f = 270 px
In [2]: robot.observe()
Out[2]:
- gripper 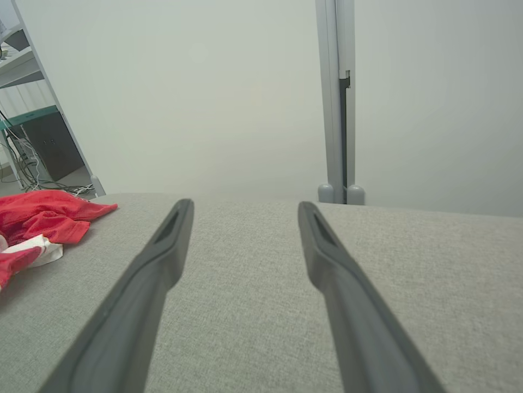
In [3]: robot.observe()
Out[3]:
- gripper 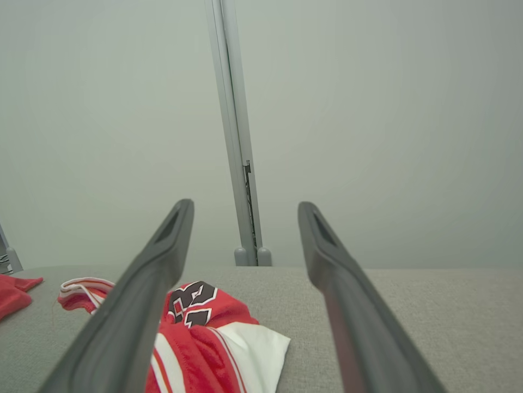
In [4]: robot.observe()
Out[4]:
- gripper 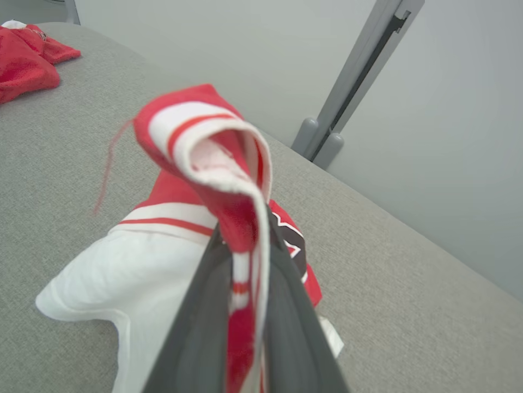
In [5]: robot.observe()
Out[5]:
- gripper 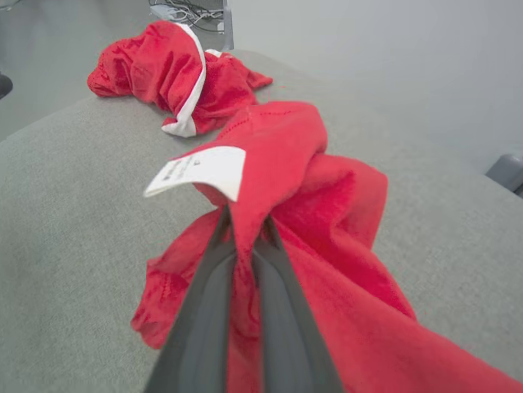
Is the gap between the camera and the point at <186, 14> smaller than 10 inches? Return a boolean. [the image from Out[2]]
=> false
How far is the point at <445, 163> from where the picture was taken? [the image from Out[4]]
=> 21.1 inches
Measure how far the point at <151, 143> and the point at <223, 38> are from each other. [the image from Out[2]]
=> 16.6 inches
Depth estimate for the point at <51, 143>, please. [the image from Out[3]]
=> 31.9 inches
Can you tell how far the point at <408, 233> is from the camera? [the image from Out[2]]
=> 11.7 inches
